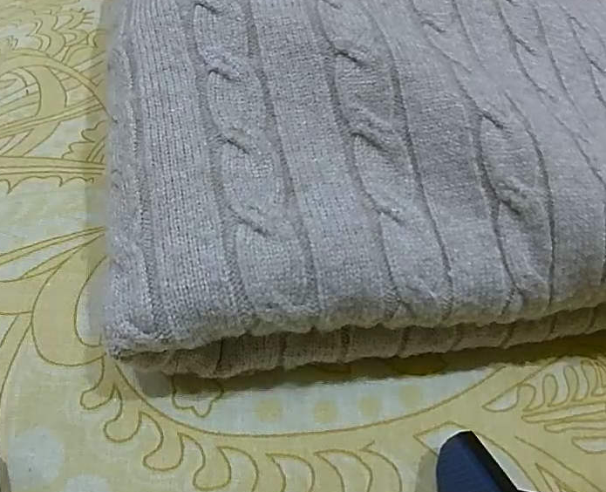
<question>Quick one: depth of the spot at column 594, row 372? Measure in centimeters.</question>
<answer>In this image, the depth of the spot at column 594, row 372 is roughly 13.3 centimeters.</answer>
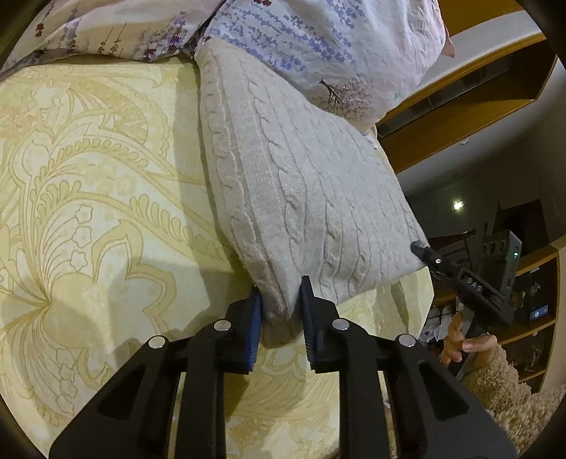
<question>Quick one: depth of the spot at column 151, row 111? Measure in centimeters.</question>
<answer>In this image, the depth of the spot at column 151, row 111 is roughly 12.4 centimeters.</answer>
